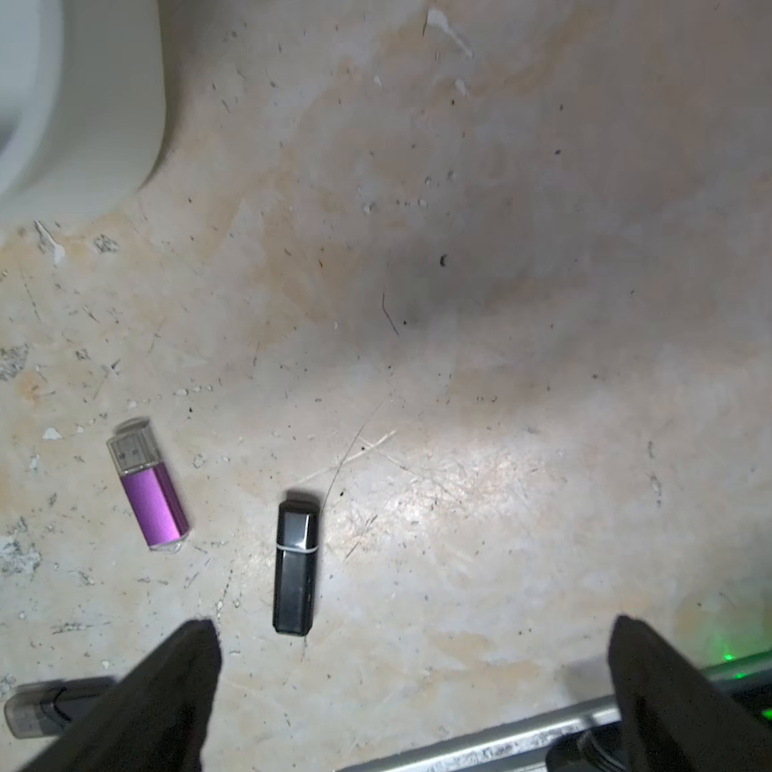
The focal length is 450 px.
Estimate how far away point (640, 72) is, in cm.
15.5
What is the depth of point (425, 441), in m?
0.18
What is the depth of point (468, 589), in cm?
19.6
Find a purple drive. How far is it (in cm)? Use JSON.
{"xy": [139, 462], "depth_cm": 18.6}
